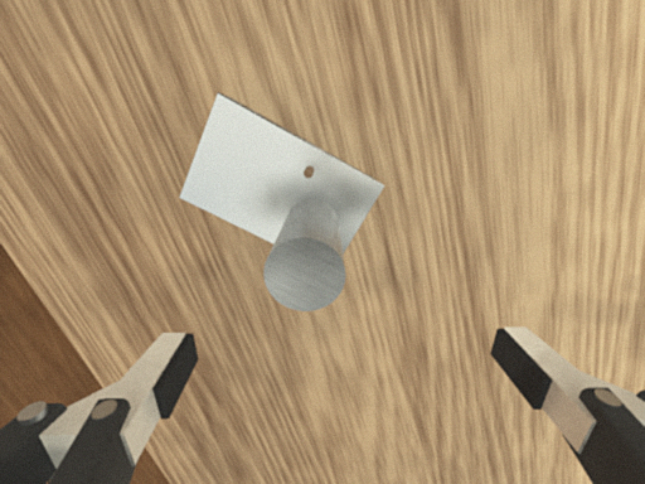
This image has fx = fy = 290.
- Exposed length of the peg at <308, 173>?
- 0.013 metres
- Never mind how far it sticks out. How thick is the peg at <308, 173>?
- 0.005 metres
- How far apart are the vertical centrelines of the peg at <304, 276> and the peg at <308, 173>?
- 0.031 metres
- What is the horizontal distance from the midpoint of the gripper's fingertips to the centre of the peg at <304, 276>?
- 0.020 metres
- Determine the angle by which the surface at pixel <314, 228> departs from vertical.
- 0°
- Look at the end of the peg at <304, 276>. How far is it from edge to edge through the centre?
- 0.031 metres
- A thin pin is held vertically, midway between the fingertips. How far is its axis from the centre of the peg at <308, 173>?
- 0.047 metres
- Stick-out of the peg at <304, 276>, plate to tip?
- 0.066 metres
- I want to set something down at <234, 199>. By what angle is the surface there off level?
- 0°
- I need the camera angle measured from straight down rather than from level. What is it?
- 20°
